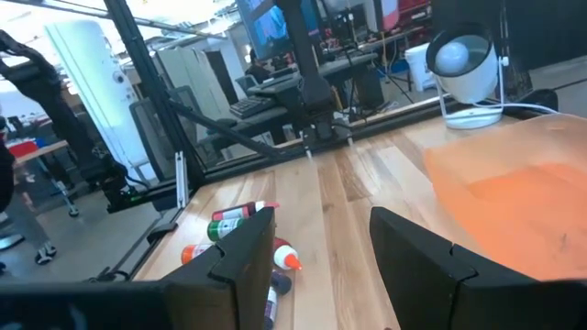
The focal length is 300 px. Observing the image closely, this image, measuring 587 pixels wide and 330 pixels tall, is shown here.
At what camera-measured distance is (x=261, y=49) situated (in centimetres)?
141.3

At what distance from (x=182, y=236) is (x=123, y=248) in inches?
100.31

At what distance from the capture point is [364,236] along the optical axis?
39.3 cm

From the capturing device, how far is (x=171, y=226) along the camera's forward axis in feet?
1.96

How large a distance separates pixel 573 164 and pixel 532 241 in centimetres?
15.4

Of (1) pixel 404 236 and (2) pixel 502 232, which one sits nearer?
(1) pixel 404 236

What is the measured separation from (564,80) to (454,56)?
3379mm

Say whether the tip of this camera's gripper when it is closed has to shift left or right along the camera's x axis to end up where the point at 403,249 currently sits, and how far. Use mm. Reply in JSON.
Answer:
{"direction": "right", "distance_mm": 19}

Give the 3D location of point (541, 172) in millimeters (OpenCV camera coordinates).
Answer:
(320, 7, 383)

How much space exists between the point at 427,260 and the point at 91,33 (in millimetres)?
4552

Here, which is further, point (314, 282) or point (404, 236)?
point (314, 282)

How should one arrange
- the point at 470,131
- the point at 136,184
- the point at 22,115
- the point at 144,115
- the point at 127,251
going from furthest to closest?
1. the point at 22,115
2. the point at 127,251
3. the point at 144,115
4. the point at 136,184
5. the point at 470,131

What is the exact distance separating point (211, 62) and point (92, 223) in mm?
2770

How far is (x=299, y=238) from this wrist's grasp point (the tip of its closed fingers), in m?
0.34

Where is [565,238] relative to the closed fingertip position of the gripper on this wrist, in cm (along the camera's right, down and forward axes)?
(25.5, 5.1, 18.1)

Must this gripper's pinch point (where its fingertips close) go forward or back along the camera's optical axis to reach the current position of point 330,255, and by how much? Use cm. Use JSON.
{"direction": "forward", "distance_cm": 27.0}

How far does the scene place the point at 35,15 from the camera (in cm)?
340.5

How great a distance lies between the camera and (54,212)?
4.33 m

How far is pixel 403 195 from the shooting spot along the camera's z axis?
453 millimetres

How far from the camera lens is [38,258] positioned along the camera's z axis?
300.3 cm

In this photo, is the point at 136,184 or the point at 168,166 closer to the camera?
the point at 136,184

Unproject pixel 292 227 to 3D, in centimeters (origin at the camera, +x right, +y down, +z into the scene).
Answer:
(-0.4, 9.4, 46.9)

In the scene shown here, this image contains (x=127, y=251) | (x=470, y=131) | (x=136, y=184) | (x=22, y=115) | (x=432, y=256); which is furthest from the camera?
(x=22, y=115)

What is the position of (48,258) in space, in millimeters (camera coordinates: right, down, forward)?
(-2480, 921, 2979)

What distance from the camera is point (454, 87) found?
1.901 feet

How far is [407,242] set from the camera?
0.253ft

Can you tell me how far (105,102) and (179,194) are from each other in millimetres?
3667
